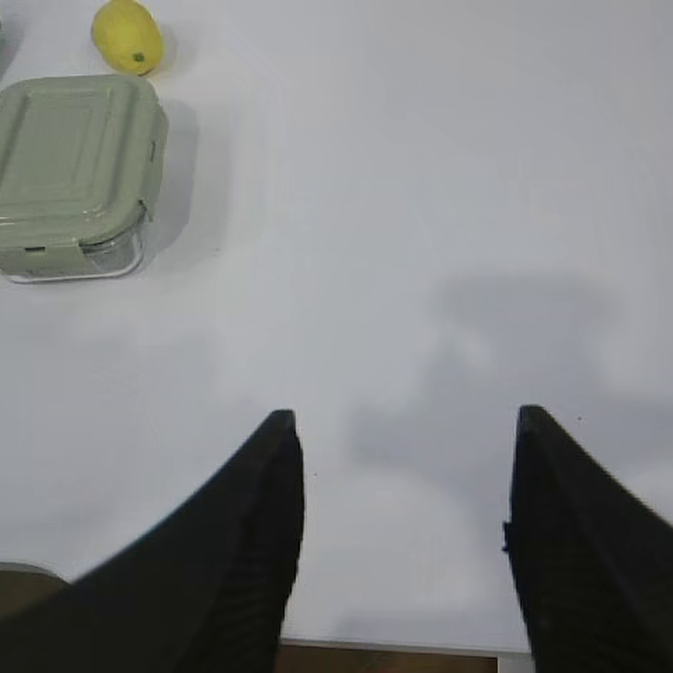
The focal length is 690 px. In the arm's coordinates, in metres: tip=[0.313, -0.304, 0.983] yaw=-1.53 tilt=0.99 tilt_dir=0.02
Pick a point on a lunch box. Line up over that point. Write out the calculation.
Lunch box: pixel (60, 174)
Going straight down, the gripper lands at: (384, 634)
Gap right in the image ≈ -0.174 m
Gap up in the image ≈ 0.222 m
Image right, in the arm's axes = (cos(yaw), sin(yaw)) = (cos(-1.53), sin(-1.53)) = (0.041, -0.999)
Image up, in the arm's axes = (-sin(yaw), cos(yaw)) = (0.999, 0.041)
Move = gap right * image right + gap up * image up = -0.174 * (0.041, -0.999) + 0.222 * (0.999, 0.041) = (0.215, 0.183) m
New position = tip + move = (0.313, -0.304) + (0.215, 0.183) = (0.528, -0.121) m
Distance to move = sqrt(0.215^2 + 0.183^2) = 0.282 m
Already lined up (within 0.02 m)? 0.282 >= 0.02, so no
